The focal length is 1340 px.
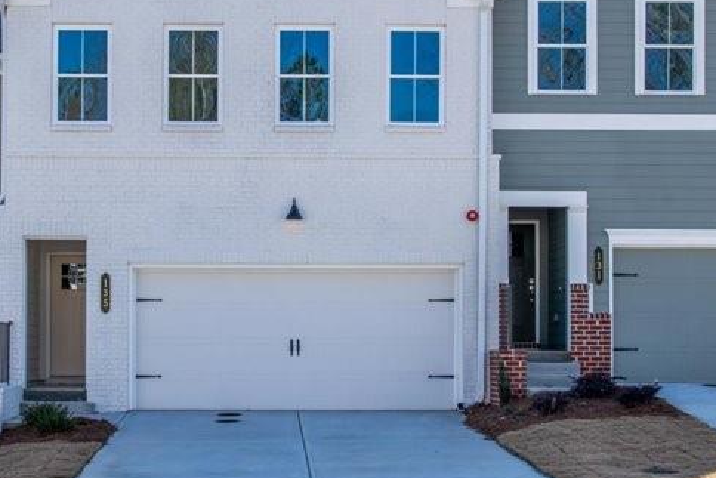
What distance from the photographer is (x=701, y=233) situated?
69.3 ft

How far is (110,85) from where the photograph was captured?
785 inches

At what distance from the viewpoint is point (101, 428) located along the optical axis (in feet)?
60.5

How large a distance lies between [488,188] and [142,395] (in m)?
6.12

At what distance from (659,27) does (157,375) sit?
31.1 ft

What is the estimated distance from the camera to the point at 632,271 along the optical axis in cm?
2115

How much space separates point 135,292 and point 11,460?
178 inches

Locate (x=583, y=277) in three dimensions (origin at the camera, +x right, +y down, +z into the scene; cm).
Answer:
(345, 59, 2092)

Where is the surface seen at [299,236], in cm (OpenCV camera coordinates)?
(-89, -5, 2019)

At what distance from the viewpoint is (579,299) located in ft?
68.5

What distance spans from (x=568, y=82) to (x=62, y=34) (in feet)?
25.8

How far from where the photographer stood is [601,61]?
21070 mm

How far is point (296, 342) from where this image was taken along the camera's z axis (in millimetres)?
20494

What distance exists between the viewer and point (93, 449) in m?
17.0

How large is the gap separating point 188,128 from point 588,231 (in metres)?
6.36

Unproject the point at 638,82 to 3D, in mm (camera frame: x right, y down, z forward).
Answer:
(4344, -2446, 21138)

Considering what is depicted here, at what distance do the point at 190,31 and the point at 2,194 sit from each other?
3759 mm

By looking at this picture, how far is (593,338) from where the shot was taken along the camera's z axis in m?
20.9
